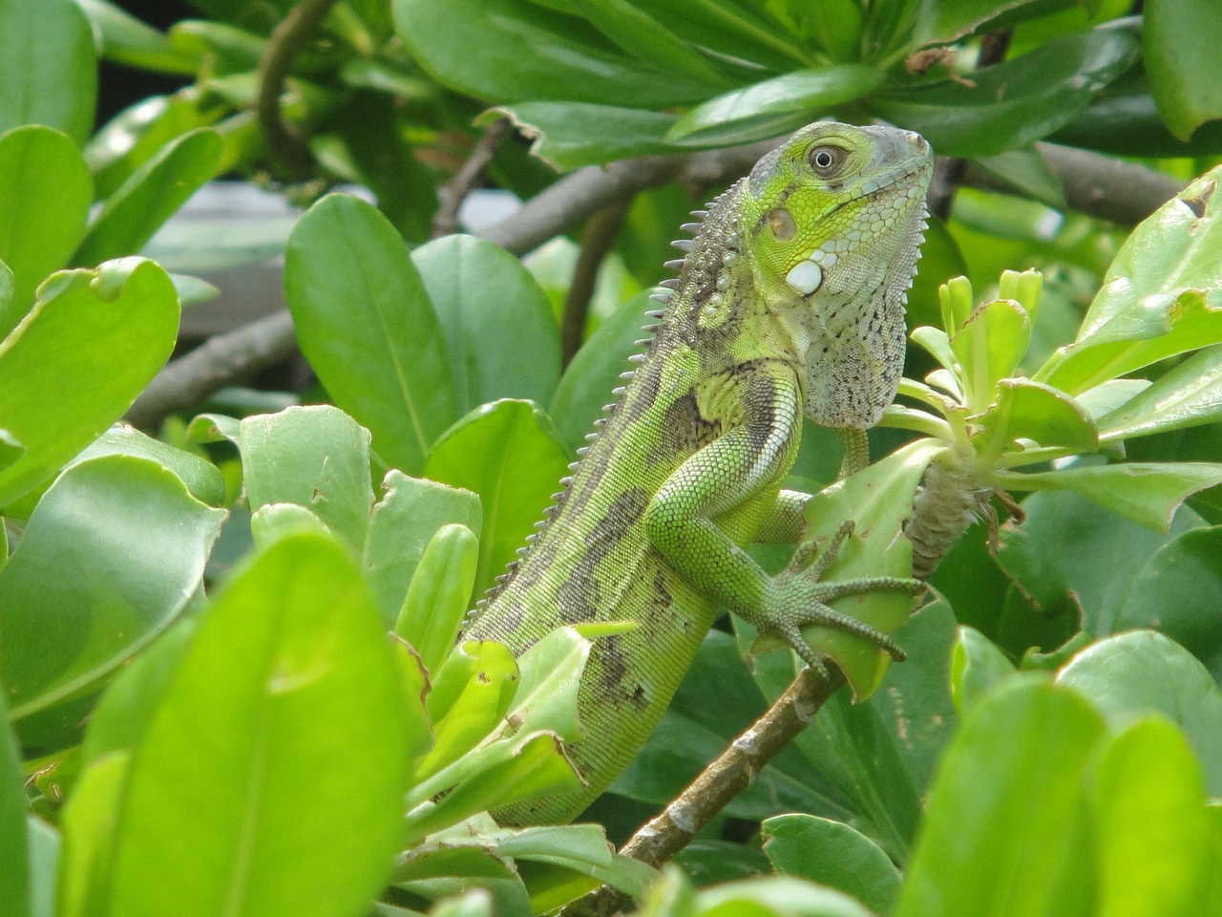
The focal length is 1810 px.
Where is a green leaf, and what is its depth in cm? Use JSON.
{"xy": [370, 327], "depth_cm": 54.5}
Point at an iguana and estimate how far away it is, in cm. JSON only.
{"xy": [723, 435], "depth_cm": 57.5}
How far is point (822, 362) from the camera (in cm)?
58.8
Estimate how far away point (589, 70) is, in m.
0.595
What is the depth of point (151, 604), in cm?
41.3
